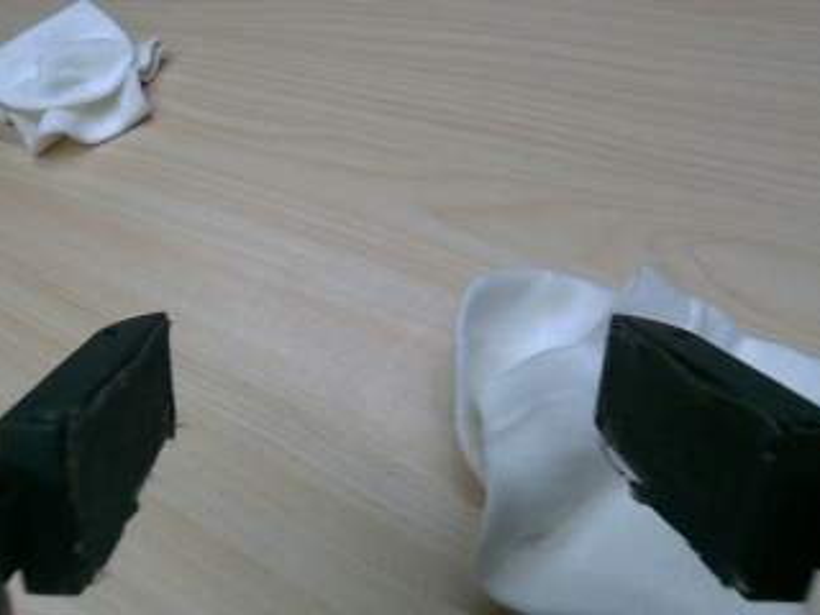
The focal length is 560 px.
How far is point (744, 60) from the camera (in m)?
0.238
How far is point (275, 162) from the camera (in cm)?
24.0
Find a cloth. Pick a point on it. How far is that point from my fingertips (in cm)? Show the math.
Where the fingertips would meet: pixel (378, 339), depth ≈ 11.2 cm
Cloth: pixel (55, 83), depth ≈ 27.0 cm
Ahead = object depth - fingertip depth = 27.0 - 11.2 = 15.8 cm
Right of the fingertips ≈ -14.5 cm
Down from the fingertips ≈ -11.6 cm
Total distance = √(ahead² + right² + down²) = √(15.8² + (-14.5)² + (-11.6)²) = 24.4 cm
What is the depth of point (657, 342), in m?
0.081
